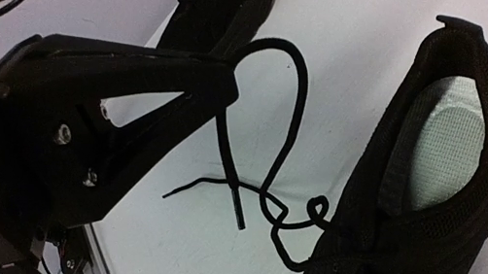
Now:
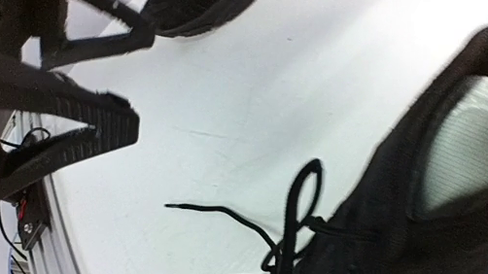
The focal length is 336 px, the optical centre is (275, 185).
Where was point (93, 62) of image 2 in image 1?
[117, 107]
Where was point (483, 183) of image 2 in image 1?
[465, 176]
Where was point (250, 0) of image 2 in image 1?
[250, 34]
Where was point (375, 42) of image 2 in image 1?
[365, 58]
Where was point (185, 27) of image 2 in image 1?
hidden
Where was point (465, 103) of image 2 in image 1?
[441, 104]
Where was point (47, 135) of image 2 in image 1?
hidden
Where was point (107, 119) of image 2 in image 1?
moved
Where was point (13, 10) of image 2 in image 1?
moved
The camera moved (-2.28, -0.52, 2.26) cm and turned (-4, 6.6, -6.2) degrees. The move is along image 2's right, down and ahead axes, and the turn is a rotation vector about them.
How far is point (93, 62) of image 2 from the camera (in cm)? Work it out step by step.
Match in image 1: (117, 107)
Lens distortion: too large to triangulate
Depth ≈ 44.9 cm
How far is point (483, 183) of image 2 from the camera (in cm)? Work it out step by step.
Match in image 1: (465, 176)
Lens distortion: too large to triangulate
Depth ≈ 15.1 cm
